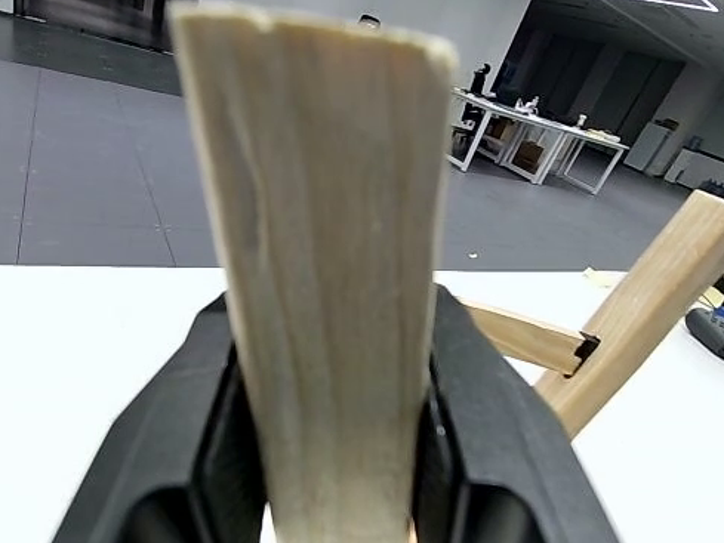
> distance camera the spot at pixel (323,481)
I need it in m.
about 0.068 metres
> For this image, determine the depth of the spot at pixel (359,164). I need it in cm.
about 5.1 centimetres
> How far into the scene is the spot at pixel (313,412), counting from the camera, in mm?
about 62 millimetres
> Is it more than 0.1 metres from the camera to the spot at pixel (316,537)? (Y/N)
N
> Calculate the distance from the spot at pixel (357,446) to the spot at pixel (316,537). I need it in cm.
about 2.3 centimetres
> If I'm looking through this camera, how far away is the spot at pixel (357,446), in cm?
about 6.5 centimetres
